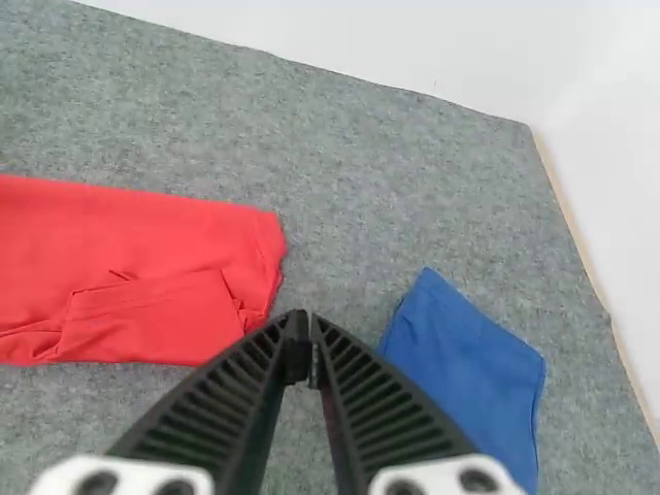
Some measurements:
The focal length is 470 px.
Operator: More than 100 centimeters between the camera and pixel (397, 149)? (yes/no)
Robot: no
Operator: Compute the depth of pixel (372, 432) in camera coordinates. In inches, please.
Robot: The depth is 3.5 inches.
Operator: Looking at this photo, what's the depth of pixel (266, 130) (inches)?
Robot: Depth: 19.0 inches.
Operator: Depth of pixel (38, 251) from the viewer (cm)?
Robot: Roughly 33.4 centimeters.
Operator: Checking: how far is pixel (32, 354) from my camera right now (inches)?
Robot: 11.9 inches from the camera.
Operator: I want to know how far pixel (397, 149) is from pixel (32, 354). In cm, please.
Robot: Just about 39.9 centimeters.
